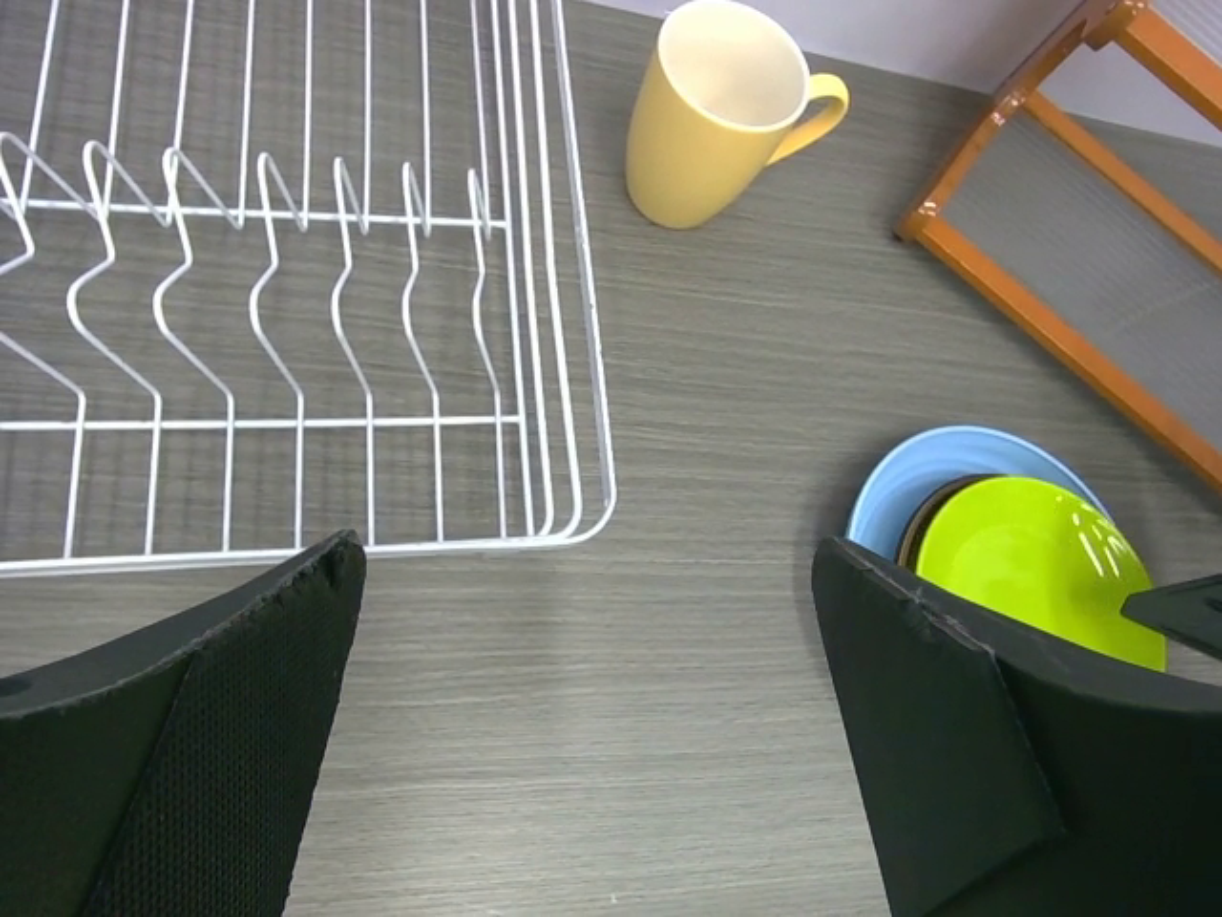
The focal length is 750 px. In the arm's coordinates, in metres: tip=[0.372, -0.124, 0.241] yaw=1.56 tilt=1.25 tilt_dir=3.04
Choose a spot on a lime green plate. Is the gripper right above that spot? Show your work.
Lime green plate: at (1016, 545)
Going straight down, the gripper lands at: (483, 662)
Gap right in the picture ≈ 0.294 m
Gap up in the picture ≈ 0.066 m
Picture right, in the arm's axes = (cos(yaw), sin(yaw)) = (cos(1.56), sin(1.56)) = (0.011, 1.000)
Picture up, in the arm's axes = (-sin(yaw), cos(yaw)) = (-1.000, 0.011)
Move = gap right × picture right + gap up × picture up = 0.294 × (0.011, 1.000) + 0.066 × (-1.000, 0.011) = (-0.063, 0.295) m
Target = tip + move = (0.372, -0.124) + (-0.063, 0.295) = (0.309, 0.171) m
Distance to move = √((-0.063)² + 0.295²) = 0.302 m
Lined up (within 0.02 m)? 0.302 ≥ 0.02, so no
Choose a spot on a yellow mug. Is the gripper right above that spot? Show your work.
Yellow mug: at (728, 90)
Going straight down, the gripper lands at: (483, 662)
Gap right in the picture ≈ 0.109 m
Gap up in the picture ≈ 0.296 m
Picture right, in the arm's axes = (cos(yaw), sin(yaw)) = (cos(1.56), sin(1.56)) = (0.011, 1.000)
Picture up, in the arm's axes = (-sin(yaw), cos(yaw)) = (-1.000, 0.011)
Move = gap right × picture right + gap up × picture up = 0.109 × (0.011, 1.000) + 0.296 × (-1.000, 0.011) = (-0.295, 0.112) m
Target = tip + move = (0.372, -0.124) + (-0.295, 0.112) = (0.077, -0.012) m
Distance to move = √((-0.295)² + 0.112²) = 0.316 m
Lined up (within 0.02 m)? 0.316 ≥ 0.02, so no
